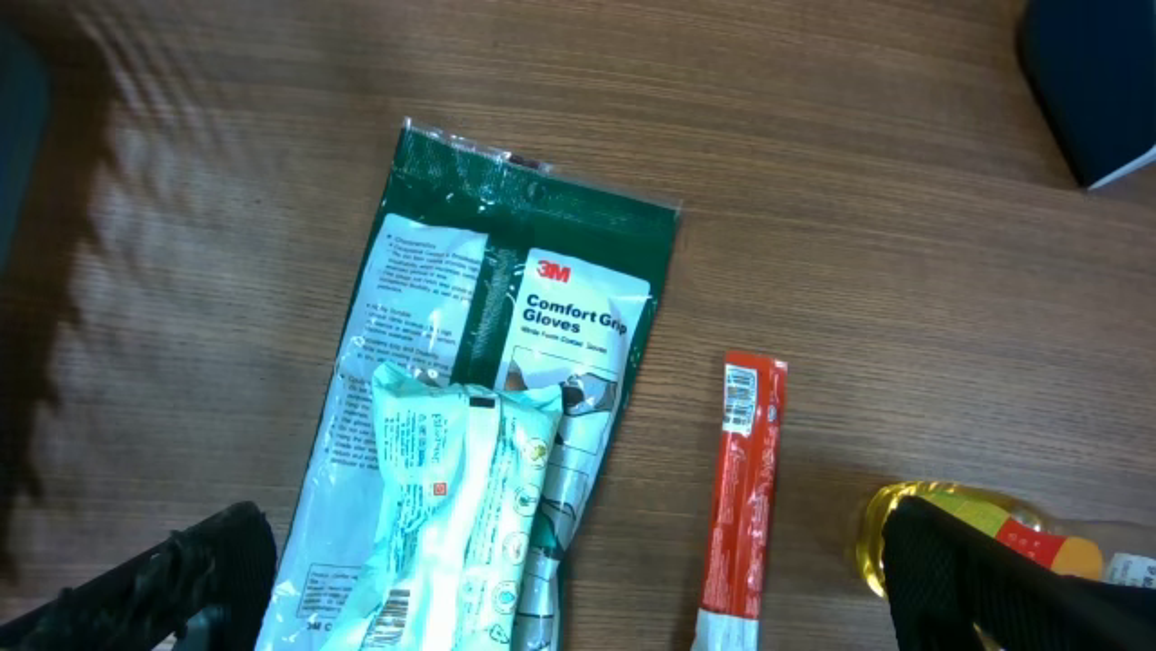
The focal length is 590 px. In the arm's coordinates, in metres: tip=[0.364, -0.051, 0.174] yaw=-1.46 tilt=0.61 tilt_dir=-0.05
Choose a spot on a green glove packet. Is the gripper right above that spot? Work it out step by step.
Green glove packet: at (526, 308)
Where the gripper would land: (537, 459)
Offset right in the picture ~ -0.006 m
Offset up in the picture ~ 0.066 m
Picture right, in the arm's axes = (cos(yaw), sin(yaw)) = (cos(-1.46), sin(-1.46)) = (0.111, -0.994)
Picture up, in the arm's axes = (-sin(yaw), cos(yaw)) = (0.994, 0.111)
Move = offset right * picture right + offset up * picture up = -0.006 * (0.111, -0.994) + 0.066 * (0.994, 0.111) = (0.065, 0.013) m
Target = tip + move = (0.364, -0.051) + (0.065, 0.013) = (0.429, -0.038) m
Distance to move = sqrt(0.065**2 + 0.013**2) = 0.066 m
Lined up (within 0.02 m)? 0.066 >= 0.02, so no
